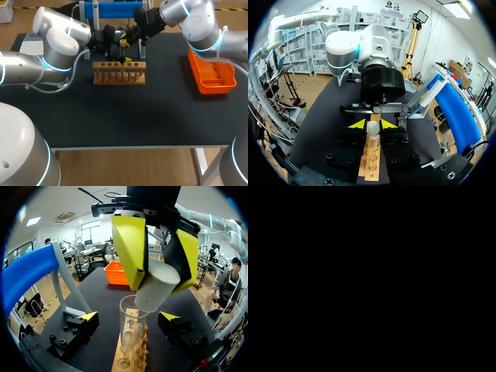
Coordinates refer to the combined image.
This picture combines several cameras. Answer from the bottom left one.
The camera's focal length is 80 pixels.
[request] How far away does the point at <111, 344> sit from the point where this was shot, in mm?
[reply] 183mm
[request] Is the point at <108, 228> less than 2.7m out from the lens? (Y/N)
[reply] N
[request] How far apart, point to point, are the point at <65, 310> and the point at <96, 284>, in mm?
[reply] 241mm
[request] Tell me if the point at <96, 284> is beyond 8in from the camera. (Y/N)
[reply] Y
